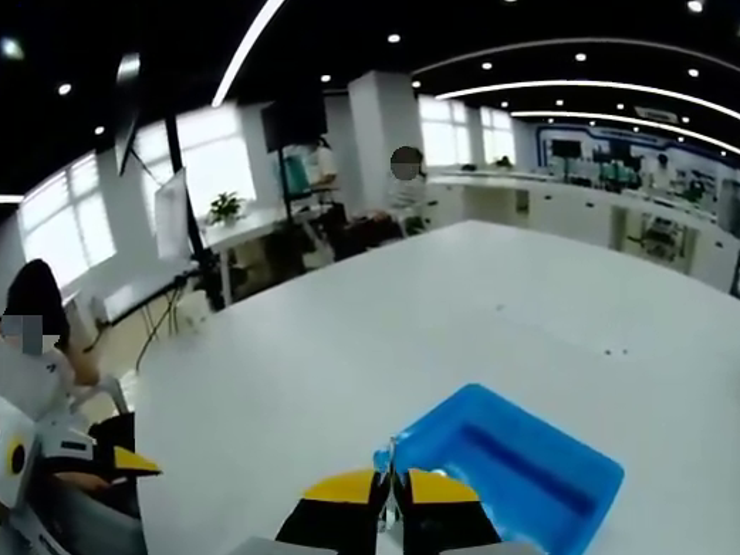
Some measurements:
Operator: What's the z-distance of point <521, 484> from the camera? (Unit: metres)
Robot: About 0.185 m
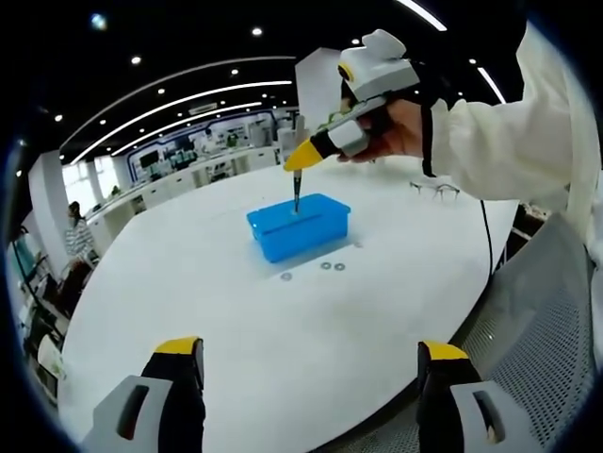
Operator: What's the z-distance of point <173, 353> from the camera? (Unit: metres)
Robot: About 0.070 m
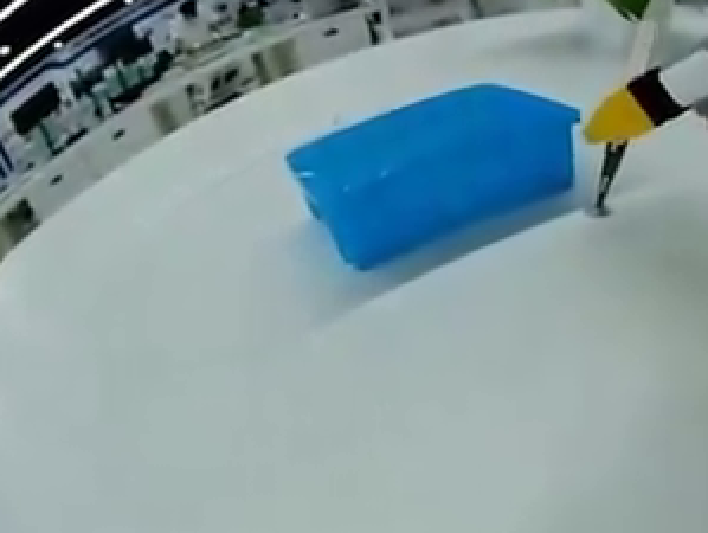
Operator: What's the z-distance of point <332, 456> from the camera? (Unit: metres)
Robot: About 0.193 m
